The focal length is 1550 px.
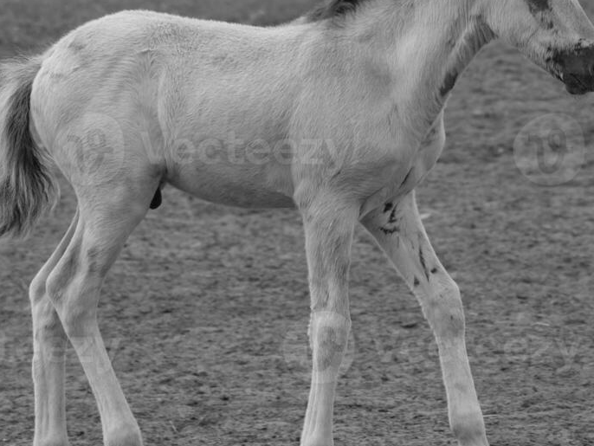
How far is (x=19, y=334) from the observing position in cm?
828

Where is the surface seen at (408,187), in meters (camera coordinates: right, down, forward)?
(0.45, -0.14, 6.25)

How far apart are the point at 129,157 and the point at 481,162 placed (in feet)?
17.4

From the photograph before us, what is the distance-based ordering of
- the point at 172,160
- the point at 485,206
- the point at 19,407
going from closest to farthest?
the point at 172,160, the point at 19,407, the point at 485,206

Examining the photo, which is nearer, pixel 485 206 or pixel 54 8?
pixel 485 206

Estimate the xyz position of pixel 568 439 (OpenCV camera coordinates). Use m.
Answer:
(1.20, 0.96, 6.85)

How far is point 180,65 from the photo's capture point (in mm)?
6315

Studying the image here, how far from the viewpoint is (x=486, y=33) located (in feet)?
20.3

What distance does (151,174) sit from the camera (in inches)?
245

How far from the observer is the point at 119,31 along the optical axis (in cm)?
640

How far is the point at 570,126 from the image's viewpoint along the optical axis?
11.6m

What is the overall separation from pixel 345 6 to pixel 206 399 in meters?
2.11

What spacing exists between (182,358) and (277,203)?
5.72ft

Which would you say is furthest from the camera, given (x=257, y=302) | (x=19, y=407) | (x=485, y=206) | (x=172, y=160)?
(x=485, y=206)

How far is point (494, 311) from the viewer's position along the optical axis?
8.50 metres

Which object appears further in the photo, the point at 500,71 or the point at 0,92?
the point at 500,71

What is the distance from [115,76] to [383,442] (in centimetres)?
202

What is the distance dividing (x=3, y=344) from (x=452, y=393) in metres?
2.86

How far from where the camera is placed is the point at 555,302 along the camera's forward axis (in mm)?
8585

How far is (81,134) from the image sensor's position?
6190 millimetres

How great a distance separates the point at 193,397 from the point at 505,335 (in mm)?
1762

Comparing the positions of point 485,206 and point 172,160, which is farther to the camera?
point 485,206

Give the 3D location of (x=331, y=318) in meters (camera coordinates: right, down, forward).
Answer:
(0.14, 0.38, 6.11)
